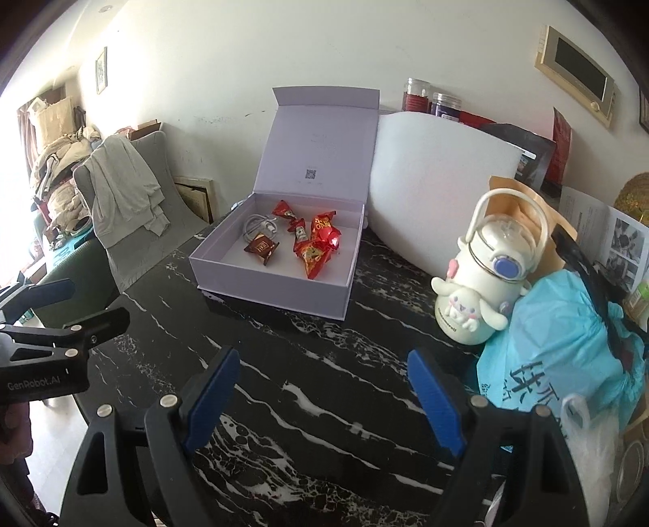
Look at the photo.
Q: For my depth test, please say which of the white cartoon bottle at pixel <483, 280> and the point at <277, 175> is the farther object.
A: the point at <277, 175>
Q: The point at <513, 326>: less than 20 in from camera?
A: yes
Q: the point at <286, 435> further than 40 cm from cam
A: no
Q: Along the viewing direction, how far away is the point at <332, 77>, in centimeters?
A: 48.9 cm
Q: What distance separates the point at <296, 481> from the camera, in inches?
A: 6.8 in
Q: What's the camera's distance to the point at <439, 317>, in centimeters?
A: 29.6 cm
